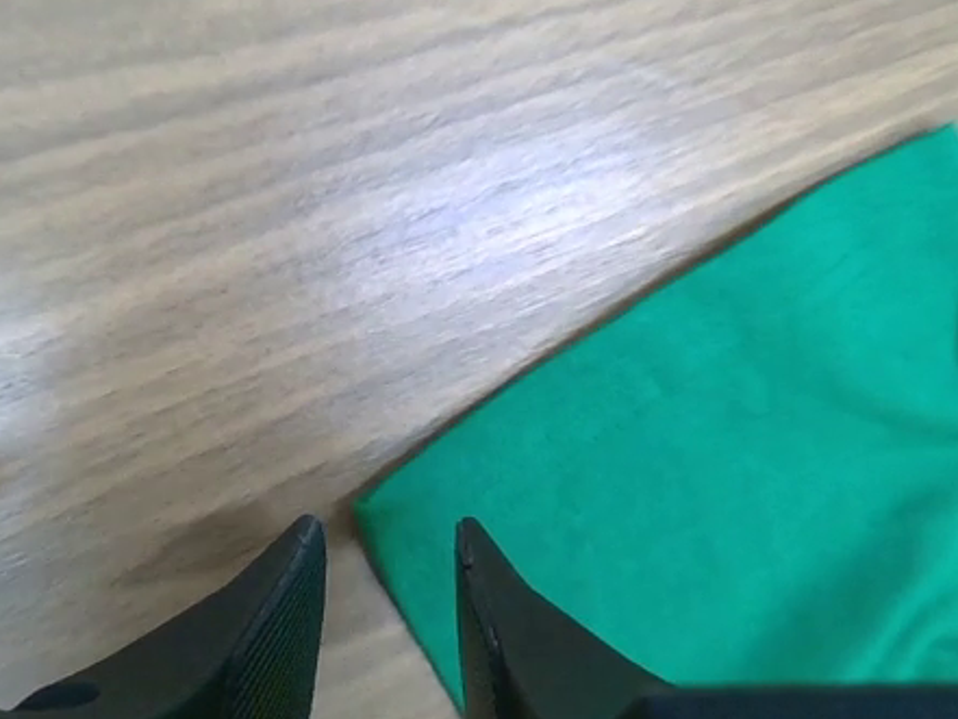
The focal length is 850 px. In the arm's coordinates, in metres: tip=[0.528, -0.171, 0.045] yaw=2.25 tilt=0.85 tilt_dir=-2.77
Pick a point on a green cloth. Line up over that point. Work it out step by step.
Green cloth: pixel (809, 472)
Spot straight below the gripper: (357, 518)
Gap right in the image ~ 0.109 m
Gap up in the image ~ 0.005 m
Image right, in the arm's axes = (cos(yaw), sin(yaw)) = (cos(2.25), sin(2.25)) = (-0.628, 0.778)
Image up, in the arm's axes = (-sin(yaw), cos(yaw)) = (-0.778, -0.628)
Move = gap right * image right + gap up * image up = 0.109 * (-0.628, 0.778) + 0.005 * (-0.778, -0.628) = (-0.072, 0.082) m
Target = tip + move = (0.528, -0.171) + (-0.072, 0.082) = (0.456, -0.089) m
Distance to move = sqrt((-0.072)**2 + 0.082**2) = 0.109 m
Lined up already (within 0.02 m)? 0.109 >= 0.02, so no
